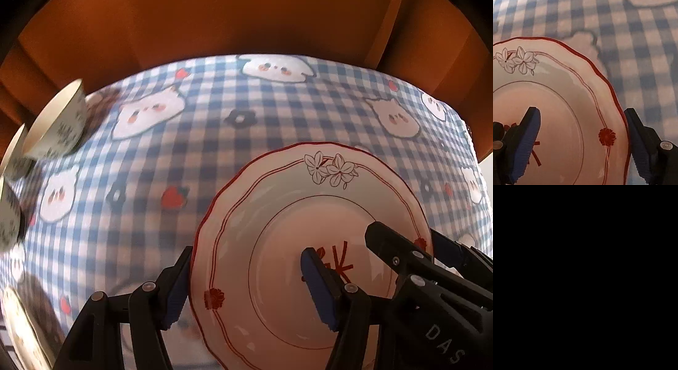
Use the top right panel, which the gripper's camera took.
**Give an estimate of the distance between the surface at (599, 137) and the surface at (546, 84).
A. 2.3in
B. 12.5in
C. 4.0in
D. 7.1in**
A

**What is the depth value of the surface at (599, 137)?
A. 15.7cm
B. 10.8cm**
B

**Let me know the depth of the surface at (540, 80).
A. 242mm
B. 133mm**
B

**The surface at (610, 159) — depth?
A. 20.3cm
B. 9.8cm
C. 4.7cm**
B

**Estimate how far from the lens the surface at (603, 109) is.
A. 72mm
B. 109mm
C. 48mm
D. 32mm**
B

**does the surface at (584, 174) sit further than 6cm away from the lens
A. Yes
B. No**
A

